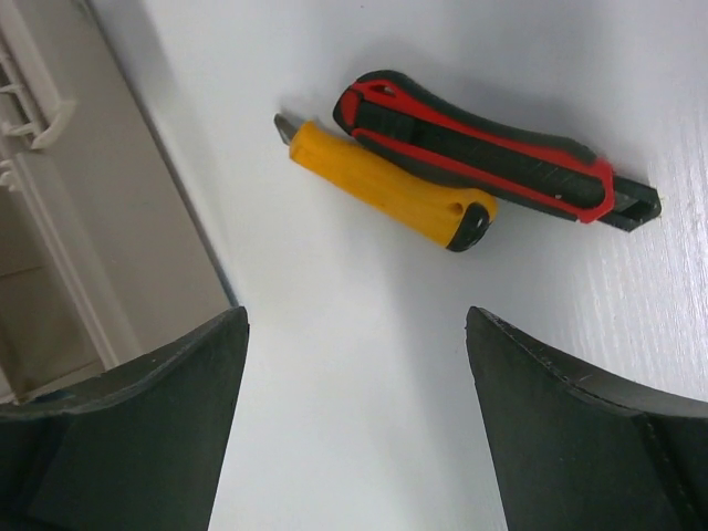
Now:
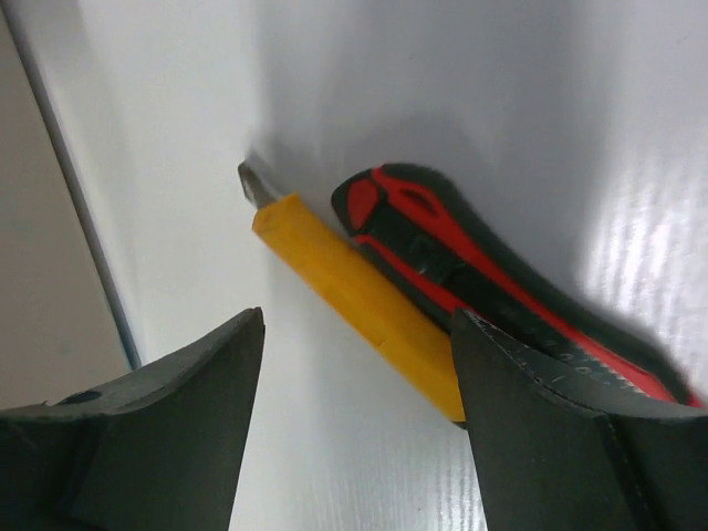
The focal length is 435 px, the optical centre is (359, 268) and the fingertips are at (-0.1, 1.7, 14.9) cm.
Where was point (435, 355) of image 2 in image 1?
[417, 195]
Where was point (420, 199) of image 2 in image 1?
[383, 89]
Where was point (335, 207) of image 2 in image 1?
[336, 118]
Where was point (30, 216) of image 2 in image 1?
[151, 195]
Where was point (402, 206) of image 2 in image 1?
[373, 98]
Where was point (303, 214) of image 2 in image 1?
[317, 130]
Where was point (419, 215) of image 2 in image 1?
[385, 99]
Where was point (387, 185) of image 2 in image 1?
[361, 88]
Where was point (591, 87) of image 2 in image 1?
out of view
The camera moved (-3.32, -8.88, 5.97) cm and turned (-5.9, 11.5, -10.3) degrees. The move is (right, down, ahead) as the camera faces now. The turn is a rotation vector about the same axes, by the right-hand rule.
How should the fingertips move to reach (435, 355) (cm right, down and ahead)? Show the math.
In image 1: (417, 195)
Lens distortion: small
Without the rotation = (417, 195) rotated by (5.9, -11.5, 10.3) degrees = (346, 153)
Shift in y = 153 - 355 = -202 px
Pixels from centre = 153 - 268 = -115 px
Depth = (focal length * move down - pixels from centre * move ahead) / shift = (435 * (-8.88) - (-115) * 5.97) / (-202) = (-3862.8 - (-686.55)) / (-202) = -3176.25 / (-202) = 15.7 cm
Right of the camera = (x - centre x) * depth / focal length = (435 - 359) * 15.7 / 435 = 2.7 cm
Down from the camera = (y - centre y) * depth / focal length = (355 - 268) * 15.7 / 435 = 3.1 cm
From the fingertips = (right, down, depth) - fingertips = (2.7, 3.1, 15.7) - (-0.1, 1.7, 14.9) = (2.8, 1.4, 0.8) cm
Between the fingers? maybe
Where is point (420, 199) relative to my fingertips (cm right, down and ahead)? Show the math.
In image 1: (383, 89)
Lens distortion: small
Without the rotation = (383, 89) rotated by (5.9, -11.5, 10.3) degrees = (332, 34)
Shift in y = 34 - 199 = -165 px
Pixels from centre = 34 - 268 = -234 px
Depth = (focal length * move down - pixels from centre * move ahead) / shift = (435 * (-8.88) - (-234) * 5.97) / (-165) = (-3862.8 - (-1396.98)) / (-165) = -2465.82 / (-165) = 14.9 cm
Right of the camera = (x - centre x) * depth / focal length = (420 - 359) * 14.9 / 435 = 2.1 cm
Down from the camera = (y - centre y) * depth / focal length = (199 - 268) * 14.9 / 435 = -2.4 cm
From the fingertips = (right, down, depth) - fingertips = (2.1, -2.4, 14.9) - (-0.1, 1.7, 14.9) = (2.2, -4.1, 0.0) cm
Between the fingers? no
